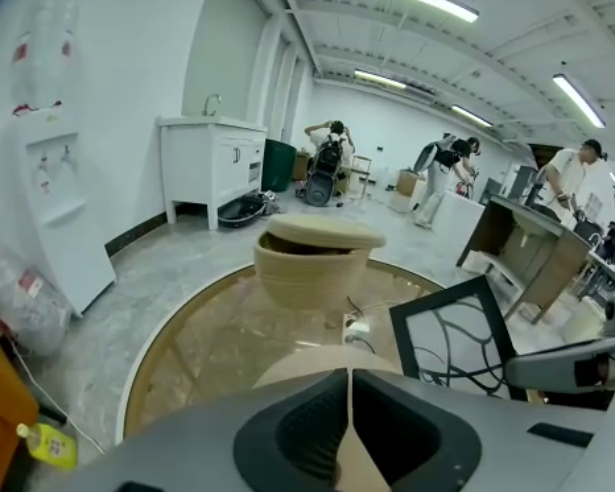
The point at (285, 95) lies at roughly 3.49 metres from the camera.
Of the pair the point at (211, 176) and the point at (506, 347), the one farther out is the point at (211, 176).
The camera is separated from the point at (449, 255) by 1.85 metres.
The estimated depth of the point at (198, 238) from the camera is 1.43 metres.
From the point at (506, 347) to the point at (507, 305) it is 1.84 metres.
The point at (285, 95) and the point at (488, 122) are 4.84 metres apart.
The point at (488, 122) has a depth from the camera of 3.44 metres.
